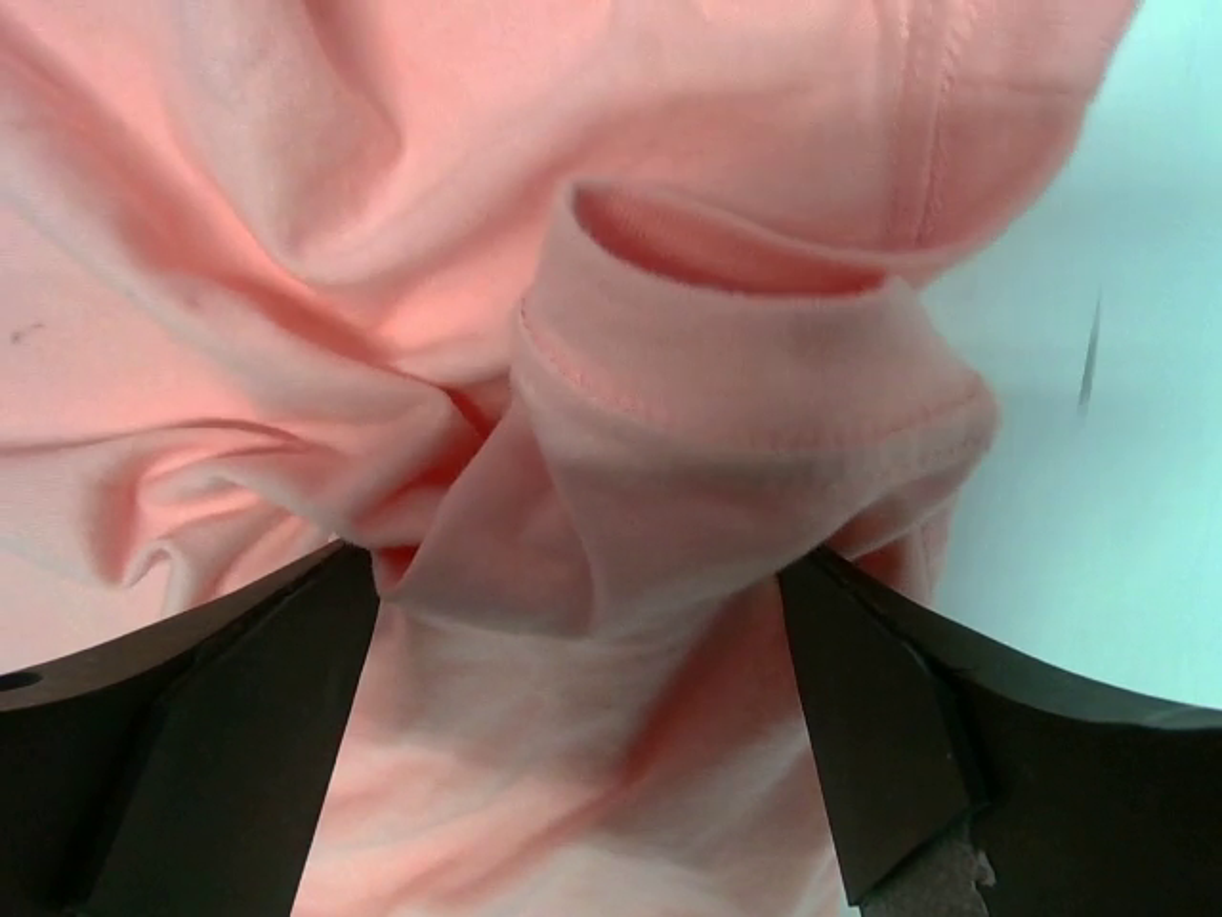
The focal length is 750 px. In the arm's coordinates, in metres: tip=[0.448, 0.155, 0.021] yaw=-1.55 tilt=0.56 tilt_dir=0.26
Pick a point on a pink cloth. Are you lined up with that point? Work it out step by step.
Pink cloth: pixel (520, 297)
Where the gripper would land: (579, 553)
Offset right in the image: about -0.008 m
Offset up in the image: about 0.051 m
Image right, in the arm's axes = (cos(yaw), sin(yaw)) = (cos(-1.55), sin(-1.55)) = (0.021, -1.000)
Image up, in the arm's axes = (-sin(yaw), cos(yaw)) = (1.000, 0.021)
Move = offset right * image right + offset up * image up = -0.008 * (0.021, -1.000) + 0.051 * (1.000, 0.021) = (0.051, 0.009) m
Target = tip + move = (0.448, 0.155) + (0.051, 0.009) = (0.499, 0.164) m
Length of the move = sqrt(0.051^2 + 0.009^2) = 0.052 m
Lined up (within 0.02 m)? 0.052 >= 0.02, so no
